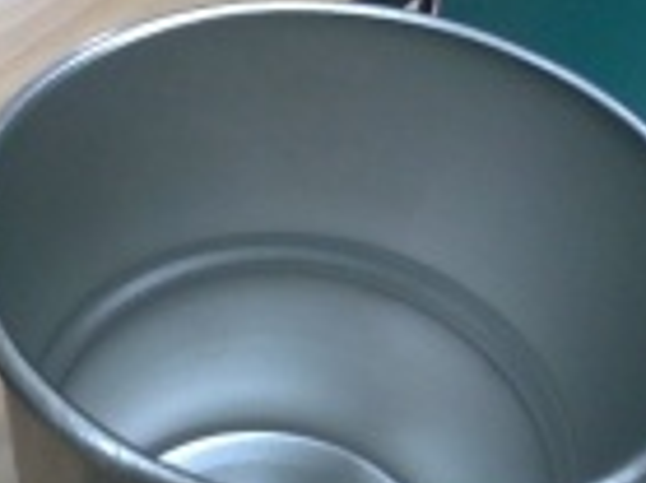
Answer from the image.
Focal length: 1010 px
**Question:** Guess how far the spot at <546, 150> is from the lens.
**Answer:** 13.0 centimetres

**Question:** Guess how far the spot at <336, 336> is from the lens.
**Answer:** 15.8 centimetres

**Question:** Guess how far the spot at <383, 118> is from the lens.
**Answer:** 13.9 centimetres

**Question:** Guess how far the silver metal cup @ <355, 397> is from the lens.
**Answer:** 16.3 centimetres

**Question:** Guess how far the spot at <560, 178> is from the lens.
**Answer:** 13.0 centimetres

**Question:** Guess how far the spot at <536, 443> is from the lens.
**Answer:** 14.2 centimetres

